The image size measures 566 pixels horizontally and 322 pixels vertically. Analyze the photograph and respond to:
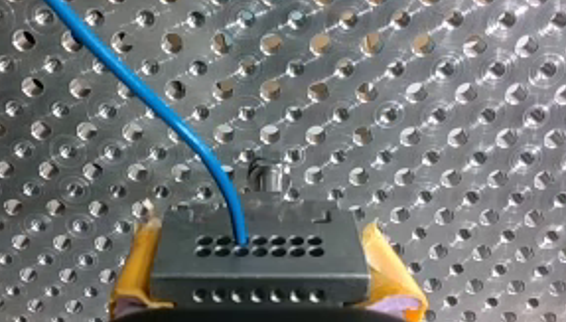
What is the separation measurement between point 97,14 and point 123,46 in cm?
1.6

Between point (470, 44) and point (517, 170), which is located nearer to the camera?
point (470, 44)

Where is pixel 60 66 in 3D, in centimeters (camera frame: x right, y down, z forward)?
(-9.4, -4.0, 24.6)

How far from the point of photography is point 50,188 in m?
0.272

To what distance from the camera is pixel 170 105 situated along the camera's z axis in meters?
0.254

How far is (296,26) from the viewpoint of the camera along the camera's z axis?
0.238m

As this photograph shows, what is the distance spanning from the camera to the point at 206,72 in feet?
0.811

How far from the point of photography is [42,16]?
236mm

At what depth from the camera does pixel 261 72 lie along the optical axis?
246 mm

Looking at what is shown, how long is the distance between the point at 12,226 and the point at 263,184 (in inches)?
4.95

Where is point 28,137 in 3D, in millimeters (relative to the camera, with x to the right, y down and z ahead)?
(-113, -11, 260)

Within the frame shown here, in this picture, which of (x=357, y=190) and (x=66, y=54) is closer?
(x=66, y=54)

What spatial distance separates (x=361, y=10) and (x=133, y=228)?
0.478 ft

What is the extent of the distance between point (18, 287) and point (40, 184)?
0.066 meters

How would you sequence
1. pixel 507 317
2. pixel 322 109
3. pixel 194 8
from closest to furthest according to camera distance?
pixel 194 8, pixel 322 109, pixel 507 317

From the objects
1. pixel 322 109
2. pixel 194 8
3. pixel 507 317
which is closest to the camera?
pixel 194 8

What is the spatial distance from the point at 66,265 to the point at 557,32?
245 mm

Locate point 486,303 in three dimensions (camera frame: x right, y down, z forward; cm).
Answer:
(10.2, 7.2, 30.7)

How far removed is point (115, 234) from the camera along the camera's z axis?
0.933 ft

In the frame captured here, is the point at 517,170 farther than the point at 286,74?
Yes

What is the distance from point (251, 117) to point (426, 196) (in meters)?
0.090

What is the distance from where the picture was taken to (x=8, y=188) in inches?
10.72

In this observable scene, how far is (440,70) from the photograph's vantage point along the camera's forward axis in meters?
0.247
